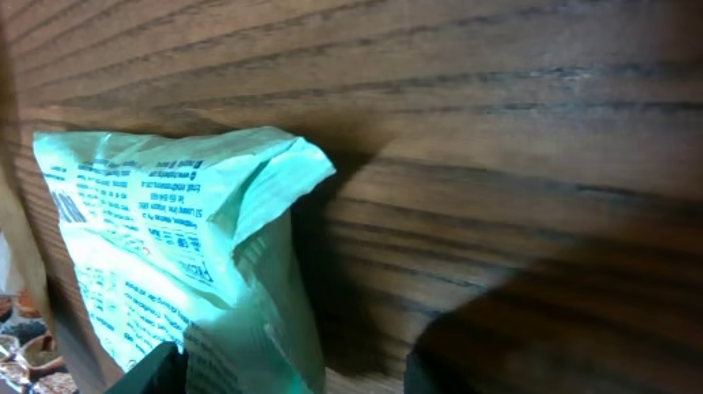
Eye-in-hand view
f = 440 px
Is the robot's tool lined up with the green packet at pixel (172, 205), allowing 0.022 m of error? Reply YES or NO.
NO
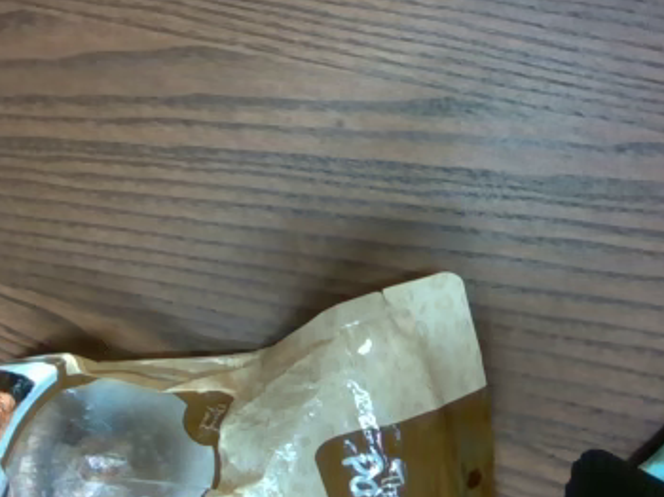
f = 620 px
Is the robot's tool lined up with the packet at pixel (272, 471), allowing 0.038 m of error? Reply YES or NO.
NO
